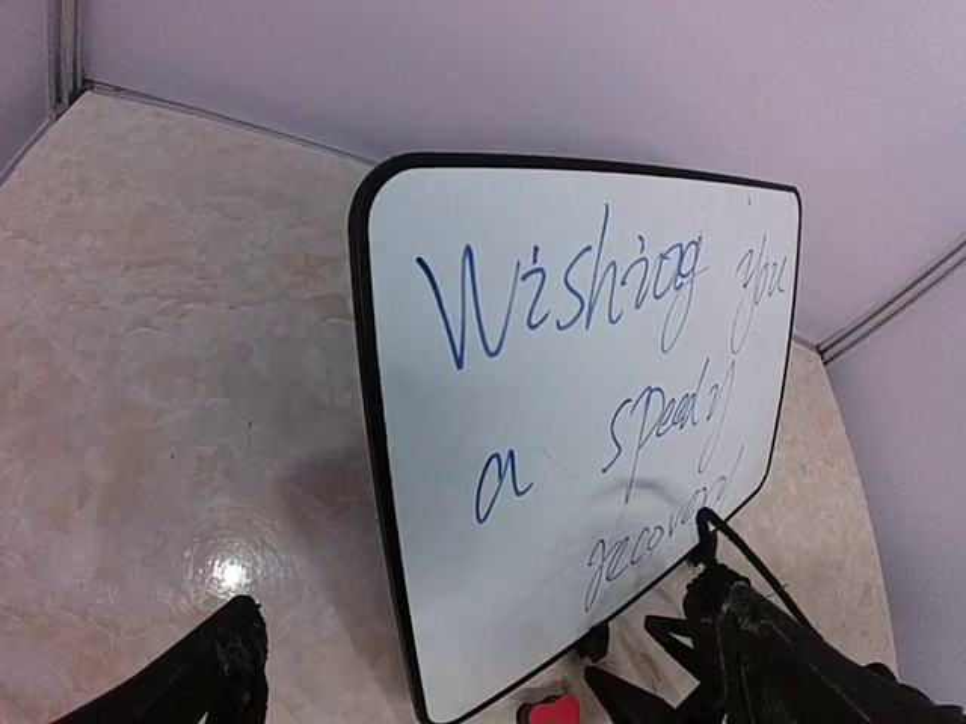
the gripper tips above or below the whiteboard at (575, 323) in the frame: Below.
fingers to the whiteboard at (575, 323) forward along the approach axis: 16.4cm.
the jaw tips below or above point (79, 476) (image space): Below.
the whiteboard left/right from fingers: Right: 4.2cm.
